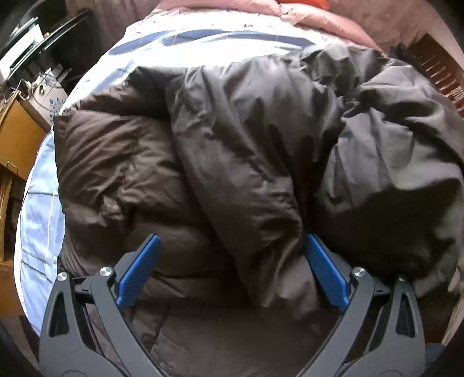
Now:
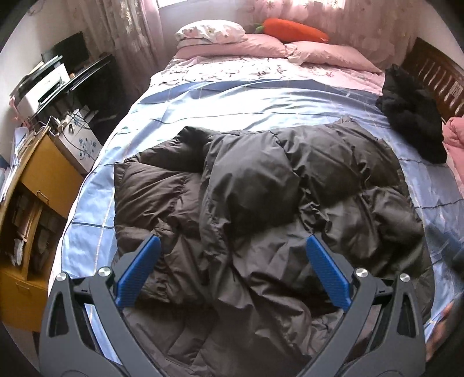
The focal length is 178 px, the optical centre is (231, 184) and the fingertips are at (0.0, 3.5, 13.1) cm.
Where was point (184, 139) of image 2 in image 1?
[134, 82]
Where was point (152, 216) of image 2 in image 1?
[97, 192]
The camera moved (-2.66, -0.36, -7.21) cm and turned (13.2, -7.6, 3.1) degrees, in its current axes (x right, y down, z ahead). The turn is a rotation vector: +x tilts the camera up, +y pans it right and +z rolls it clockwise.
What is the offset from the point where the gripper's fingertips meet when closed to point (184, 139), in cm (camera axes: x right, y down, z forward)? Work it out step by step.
In image 1: (134, 82)
Lens distortion: too large to triangulate
Estimated depth ≈ 27.7 cm
Right of the camera ≈ -7.8 cm
Down from the camera ≈ -7.4 cm
Offset = (right, down, depth) - fingertips = (-7.8, -7.4, 27.7) - (0.0, 3.5, 13.1) = (-7.8, -10.9, 14.6) cm
Between the fingers? no
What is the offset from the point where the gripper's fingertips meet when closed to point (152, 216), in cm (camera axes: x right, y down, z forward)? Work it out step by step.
In image 1: (97, 192)
Lens distortion: too large to triangulate
Estimated depth ≈ 22.5 cm
Right of the camera ≈ -10.9 cm
Down from the camera ≈ 4.4 cm
Offset = (right, down, depth) - fingertips = (-10.9, 4.4, 22.5) - (0.0, 3.5, 13.1) = (-10.9, 0.9, 9.4) cm
Between the fingers? no
